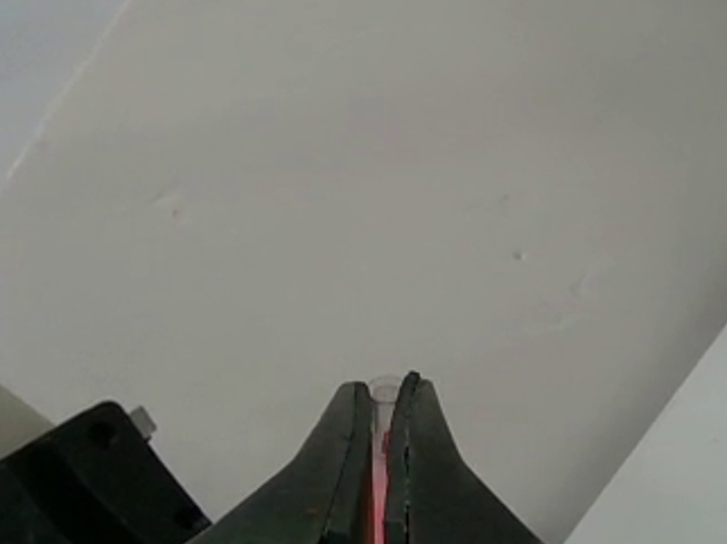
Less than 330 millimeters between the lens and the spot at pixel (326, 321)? Nope
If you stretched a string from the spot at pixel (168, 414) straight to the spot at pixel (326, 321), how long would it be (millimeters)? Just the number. 153
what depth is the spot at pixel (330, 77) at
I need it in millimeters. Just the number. 730
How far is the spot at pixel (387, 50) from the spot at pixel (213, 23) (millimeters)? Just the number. 140
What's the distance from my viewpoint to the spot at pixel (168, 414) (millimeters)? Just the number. 755
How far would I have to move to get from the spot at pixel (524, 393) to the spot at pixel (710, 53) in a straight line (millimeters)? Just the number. 333
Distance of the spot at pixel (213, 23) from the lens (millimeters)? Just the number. 721
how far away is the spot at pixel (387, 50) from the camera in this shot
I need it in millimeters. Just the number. 729
